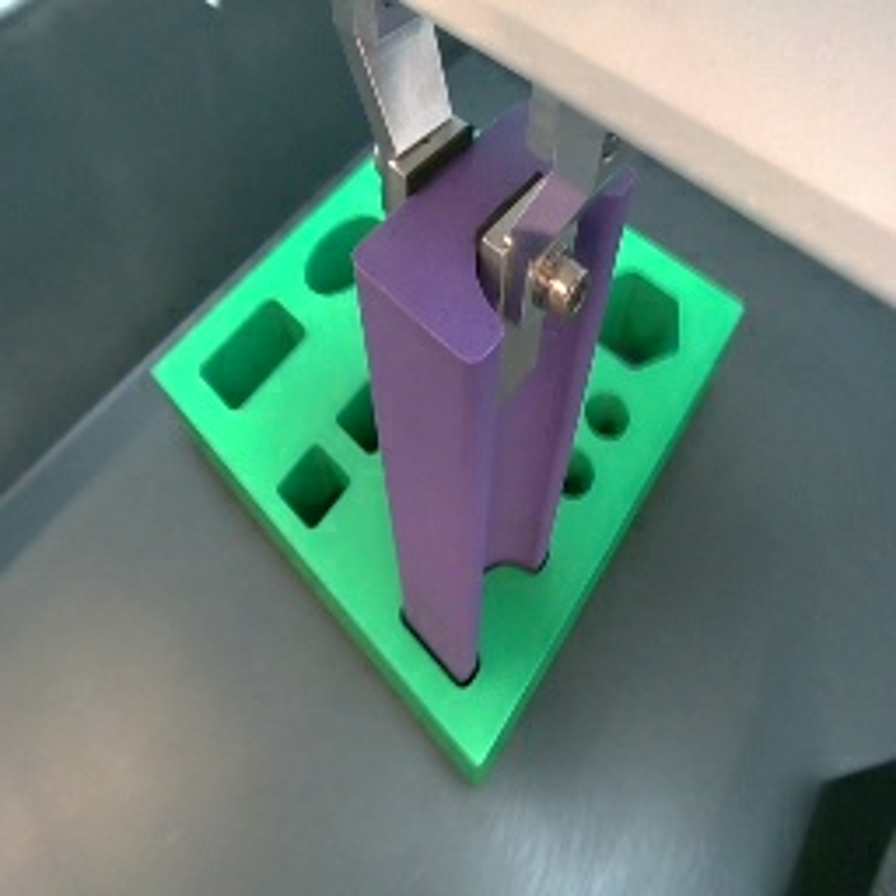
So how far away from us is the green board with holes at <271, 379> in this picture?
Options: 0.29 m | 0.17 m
0.29 m
